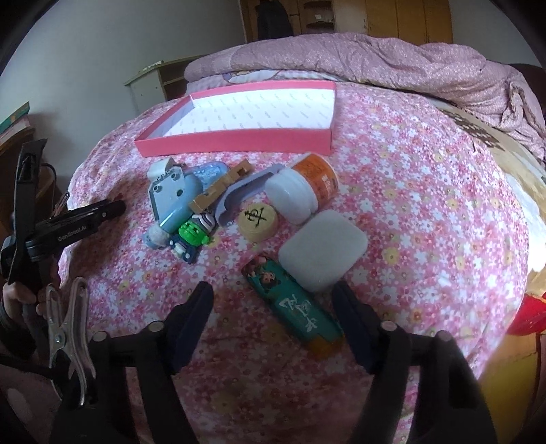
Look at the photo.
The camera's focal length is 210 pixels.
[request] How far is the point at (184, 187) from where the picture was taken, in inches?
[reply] About 7 in
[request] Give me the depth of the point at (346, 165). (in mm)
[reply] About 190 mm
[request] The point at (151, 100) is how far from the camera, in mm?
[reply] About 1168 mm
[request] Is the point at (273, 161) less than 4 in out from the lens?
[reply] No
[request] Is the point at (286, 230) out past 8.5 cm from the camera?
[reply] Yes
